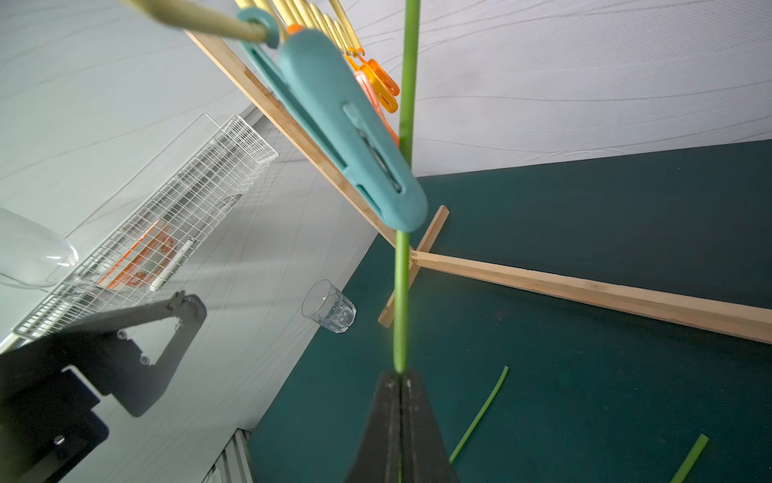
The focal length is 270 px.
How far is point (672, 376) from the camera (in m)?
0.262
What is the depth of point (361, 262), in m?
0.719
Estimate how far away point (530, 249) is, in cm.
44.4
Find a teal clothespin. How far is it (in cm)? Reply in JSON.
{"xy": [315, 86], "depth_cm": 6.3}
